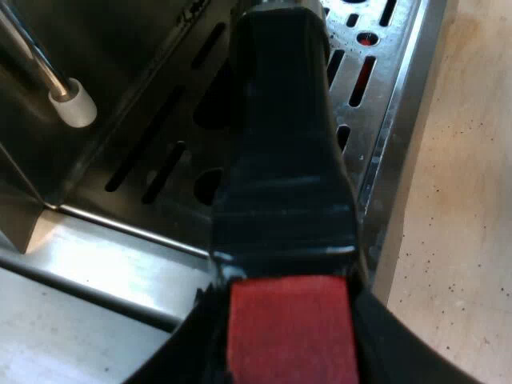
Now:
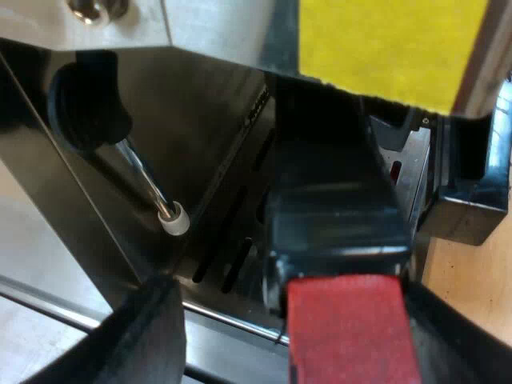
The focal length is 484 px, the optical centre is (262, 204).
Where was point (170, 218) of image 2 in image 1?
[64, 96]
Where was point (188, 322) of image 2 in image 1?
[97, 238]
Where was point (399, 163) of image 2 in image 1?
[372, 58]
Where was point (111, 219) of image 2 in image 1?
out of view
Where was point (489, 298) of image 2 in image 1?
[480, 223]
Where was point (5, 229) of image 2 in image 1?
out of view
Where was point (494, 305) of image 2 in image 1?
[487, 231]
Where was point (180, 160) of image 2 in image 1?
[81, 27]
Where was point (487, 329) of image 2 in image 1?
[479, 258]
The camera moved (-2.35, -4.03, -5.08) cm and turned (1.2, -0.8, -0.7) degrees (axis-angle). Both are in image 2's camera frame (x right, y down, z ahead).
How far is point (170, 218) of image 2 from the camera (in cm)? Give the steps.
In image 1: (64, 96)
Lens distortion: small
Corrected for the turn = (64, 96) rotated by (-1.2, 0.8, 0.7) degrees = (74, 105)
Shift in y = 105 - 218 = -113 px
Pixels from centre = 105 - 204 = -99 px
Depth = (focal length * move down - pixels from centre * move ahead) / shift = (484 * (-4.03) - (-99) * (-5.08)) / (-113) = (-1950.52 - 502.92) / (-113) = -2453.44 / (-113) = 21.7 cm
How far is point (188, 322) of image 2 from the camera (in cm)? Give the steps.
In image 1: (97, 238)
Lens distortion: small
Corrected for the turn = (97, 238) rotated by (-1.2, 0.8, 0.7) degrees = (104, 246)
Shift in x = 104 - 188 = -84 px
Pixels from centre = 104 - 262 = -158 px
Depth = (focal length * move right - pixels from centre * move ahead) / shift = (484 * (-2.35) - (-158) * (-5.08)) / (-84) = (-1137.4 - 802.64) / (-84) = -1940.04 / (-84) = 23.1 cm
